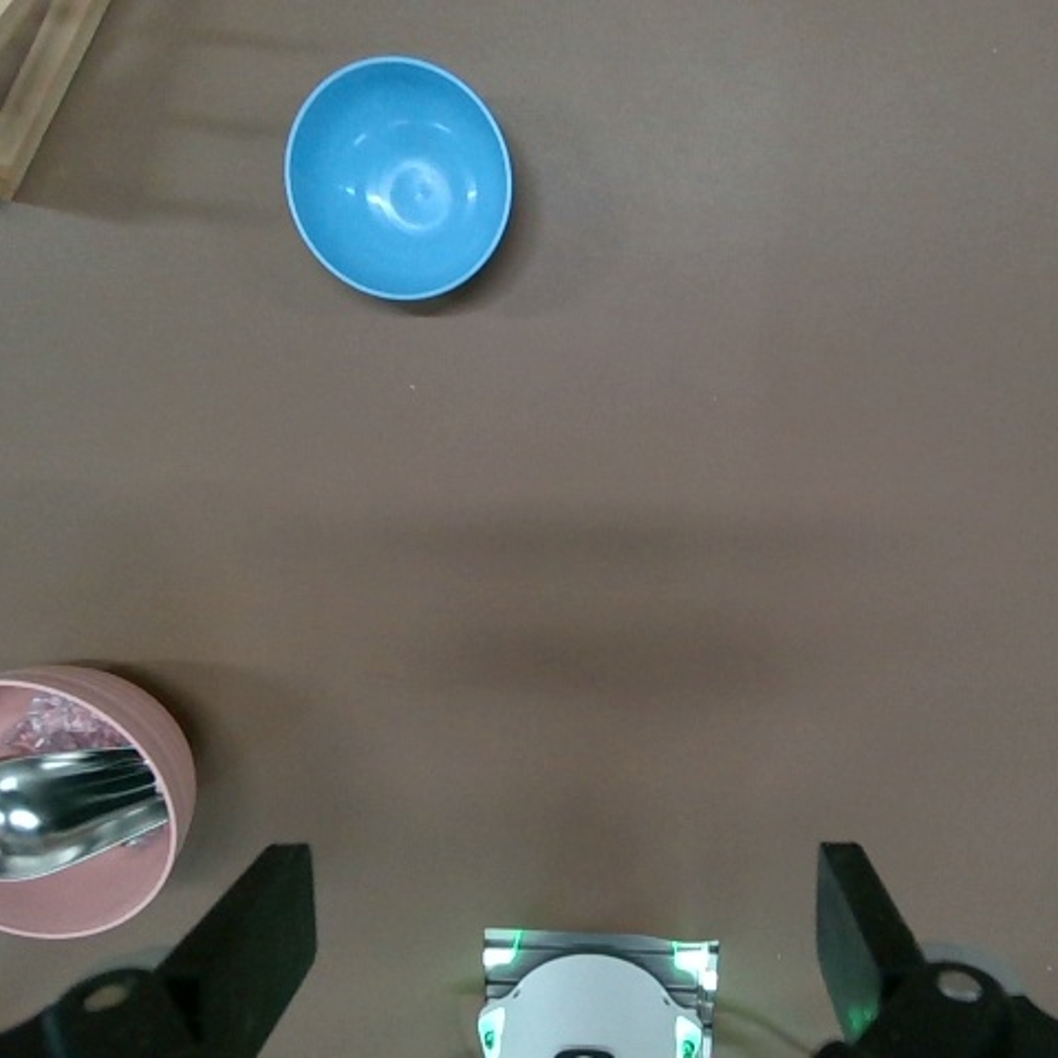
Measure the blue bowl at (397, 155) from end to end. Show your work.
Actual size: about 13.4 cm
Edge pixels: (398, 58), (398, 298)
Apparent size = 298 - 58 = 240 px
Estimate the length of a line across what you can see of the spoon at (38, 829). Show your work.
Actual size: about 8.6 cm
Edge pixels: (28, 756), (44, 873)
Apparent size = sqrt((44 - 28)^2 + (873 - 756)^2) = 118 px
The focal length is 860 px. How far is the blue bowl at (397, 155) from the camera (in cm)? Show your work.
Distance = focal length * actual size / apparent size = 860 * 13.4 / 240 = 48.0 cm
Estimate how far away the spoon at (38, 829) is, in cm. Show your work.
Distance = focal length * actual size / apparent size = 860 * 8.6 / 118 = 62.7 cm
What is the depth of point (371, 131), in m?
0.516
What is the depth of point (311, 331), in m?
0.571
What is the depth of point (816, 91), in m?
0.528
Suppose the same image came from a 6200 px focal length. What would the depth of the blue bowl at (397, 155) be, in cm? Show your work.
Distance = focal length * actual size / apparent size = 6200 * 13.4 / 240 = 346.2 cm
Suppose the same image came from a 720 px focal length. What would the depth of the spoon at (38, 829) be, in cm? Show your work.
Distance = focal length * actual size / apparent size = 720 * 8.6 / 118 = 52.5 cm
